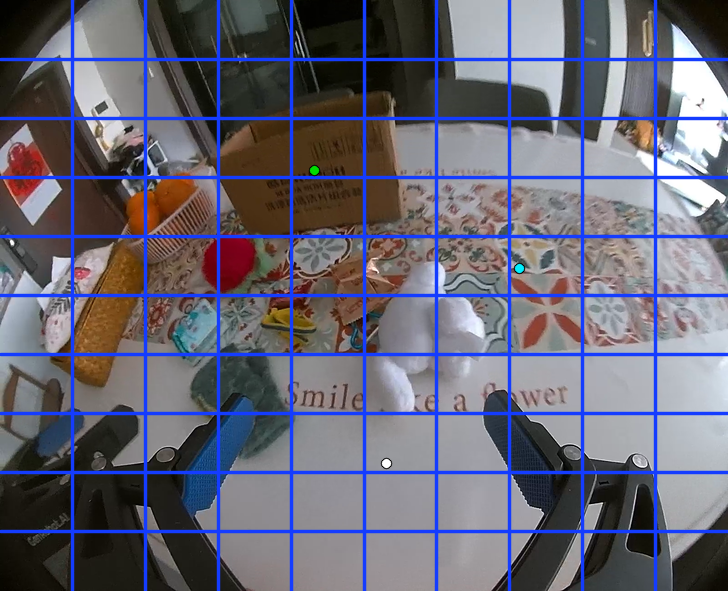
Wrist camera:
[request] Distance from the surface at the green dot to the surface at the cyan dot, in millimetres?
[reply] ~268 millimeters
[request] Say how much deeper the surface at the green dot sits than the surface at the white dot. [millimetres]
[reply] ~85 millimeters
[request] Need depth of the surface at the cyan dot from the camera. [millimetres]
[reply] ~295 millimeters
